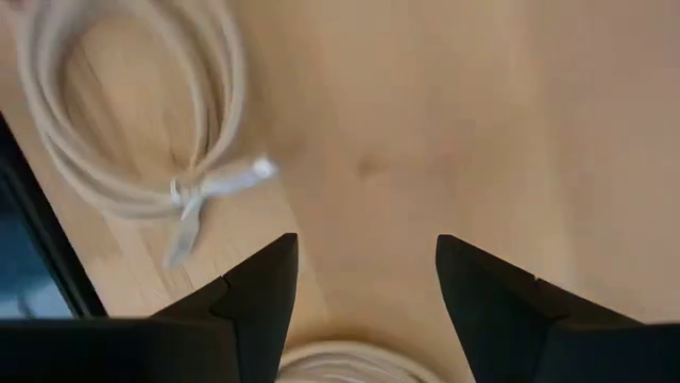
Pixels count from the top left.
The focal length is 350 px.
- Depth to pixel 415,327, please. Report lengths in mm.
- Looks like 210 mm.
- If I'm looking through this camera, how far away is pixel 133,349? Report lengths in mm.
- The camera is 34 mm from pixel 133,349.
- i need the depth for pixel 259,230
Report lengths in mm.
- Around 217 mm.
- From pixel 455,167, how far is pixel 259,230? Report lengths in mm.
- Roughly 122 mm in a straight line.
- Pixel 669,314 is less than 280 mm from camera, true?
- Yes
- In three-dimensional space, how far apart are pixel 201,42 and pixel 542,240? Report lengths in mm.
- It comes to 212 mm.
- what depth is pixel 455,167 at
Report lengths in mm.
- Pixel 455,167 sits about 177 mm away.
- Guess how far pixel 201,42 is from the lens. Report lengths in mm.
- Approximately 190 mm.
